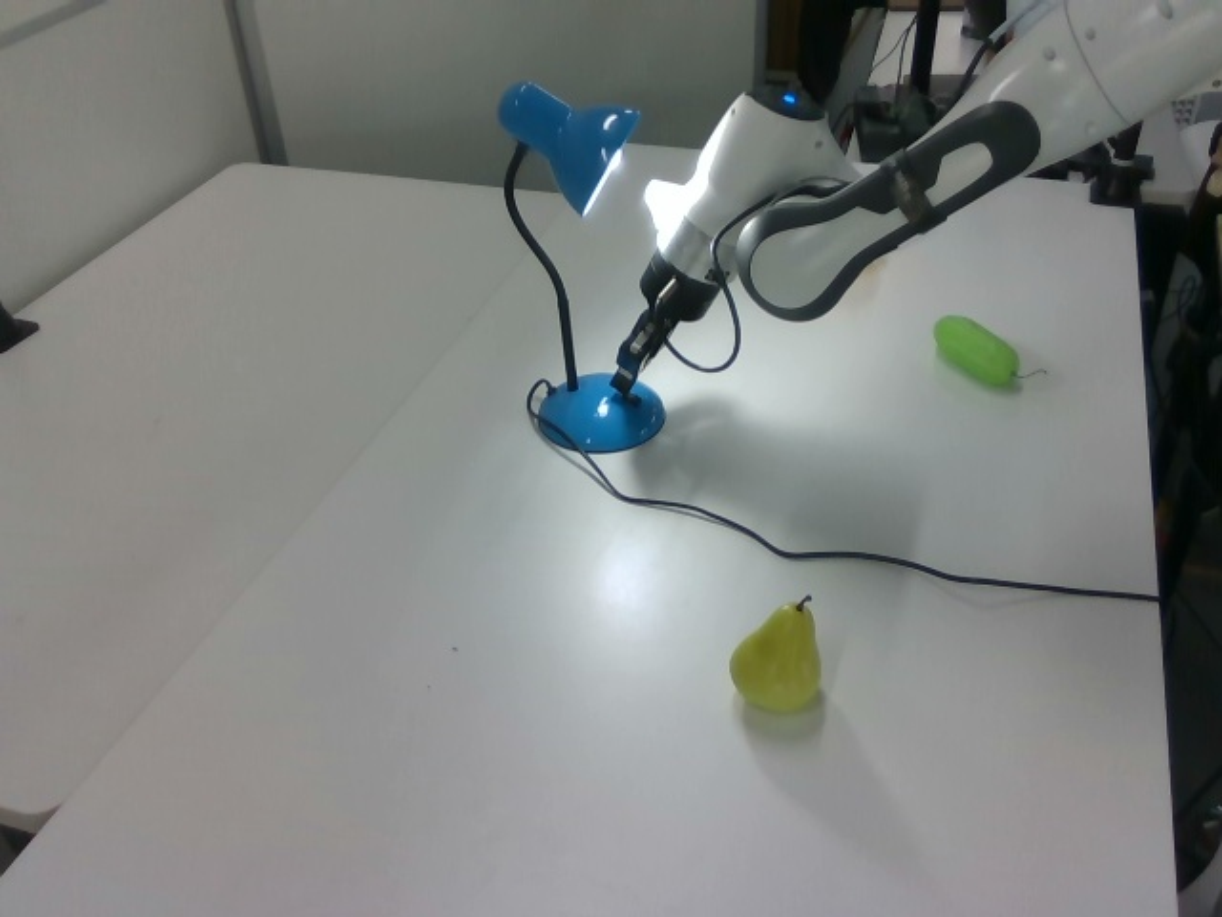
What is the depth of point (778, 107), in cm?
99.3
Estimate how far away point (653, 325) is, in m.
1.14
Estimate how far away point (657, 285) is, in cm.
111.3
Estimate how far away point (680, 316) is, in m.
1.12
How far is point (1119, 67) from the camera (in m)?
0.84
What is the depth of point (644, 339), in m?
1.14
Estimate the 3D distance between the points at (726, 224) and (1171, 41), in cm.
37.8
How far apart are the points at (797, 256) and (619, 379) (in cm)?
31.7
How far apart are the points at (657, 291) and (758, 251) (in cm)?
17.7
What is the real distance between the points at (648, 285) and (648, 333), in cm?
4.7
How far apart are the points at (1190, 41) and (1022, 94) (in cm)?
11.5
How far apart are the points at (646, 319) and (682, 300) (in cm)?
4.3
